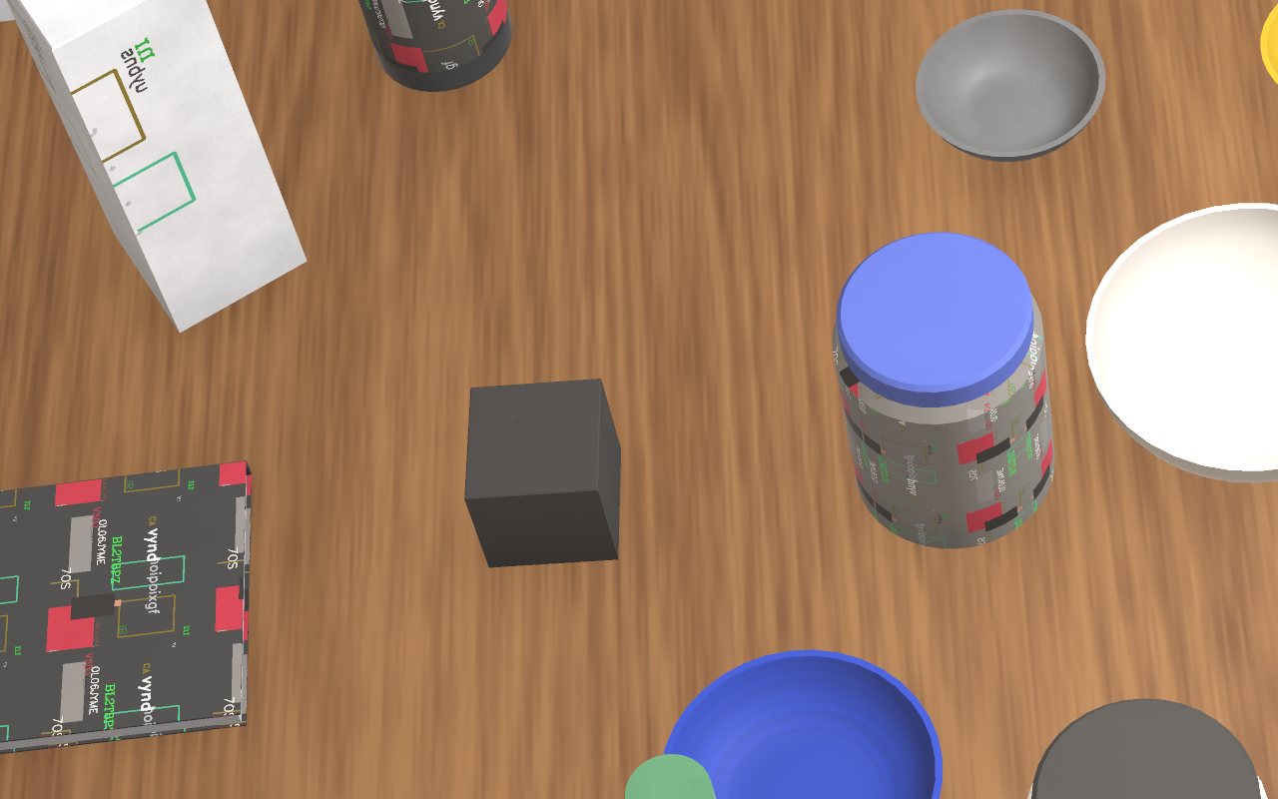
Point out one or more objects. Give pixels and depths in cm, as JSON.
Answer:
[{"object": "jar", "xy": [945, 390], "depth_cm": 135.9}, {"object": "bowl", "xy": [1010, 84], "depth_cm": 159.0}]

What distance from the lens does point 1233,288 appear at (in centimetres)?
150.0

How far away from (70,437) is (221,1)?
262mm

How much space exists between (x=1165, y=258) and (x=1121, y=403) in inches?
2.97

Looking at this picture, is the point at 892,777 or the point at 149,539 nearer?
the point at 892,777

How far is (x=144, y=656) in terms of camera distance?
4.844 ft

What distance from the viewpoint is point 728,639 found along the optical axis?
145.0 centimetres

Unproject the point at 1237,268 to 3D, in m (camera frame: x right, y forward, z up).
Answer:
(0.264, 1.499, 0.058)

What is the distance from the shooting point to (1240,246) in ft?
4.910

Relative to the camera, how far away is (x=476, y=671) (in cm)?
146.0

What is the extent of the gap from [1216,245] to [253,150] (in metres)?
0.430

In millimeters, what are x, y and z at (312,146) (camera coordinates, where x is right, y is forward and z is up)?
(-157, 1638, 122)

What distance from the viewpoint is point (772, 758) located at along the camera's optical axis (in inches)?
55.53

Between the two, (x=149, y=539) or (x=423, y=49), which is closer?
(x=149, y=539)

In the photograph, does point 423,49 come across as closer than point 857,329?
No

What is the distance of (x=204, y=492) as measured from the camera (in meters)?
1.520

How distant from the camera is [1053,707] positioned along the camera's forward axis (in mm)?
1409
